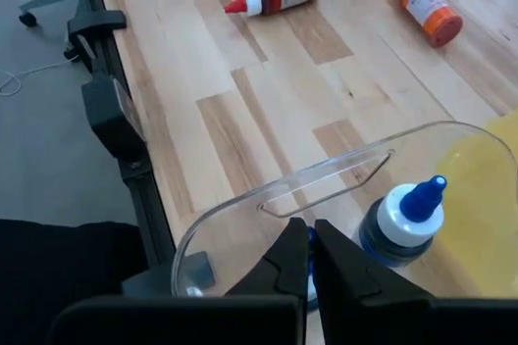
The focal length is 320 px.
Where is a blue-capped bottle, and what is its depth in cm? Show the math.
Location: (402, 221)
Endpoints: (380, 200), (435, 233)
Size in the image = √((435 - 380)² + (233 - 200)²) = 64 px
True size ≈ 2.8 cm
Distance from the camera = focal length × true size / size in the image = 320 × 2.8 / 64 = 14.0 cm
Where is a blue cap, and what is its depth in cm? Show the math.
Location: (420, 202)
Endpoints: (415, 187), (436, 208)
Size in the image = √((436 - 415)² + (208 - 187)²) = 30 px
True size ≈ 1.2 cm
Distance from the camera = focal length × true size / size in the image = 320 × 1.2 / 30 = 12.8 cm
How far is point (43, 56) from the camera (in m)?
1.525
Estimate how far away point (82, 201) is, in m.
1.160
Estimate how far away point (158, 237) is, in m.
0.237
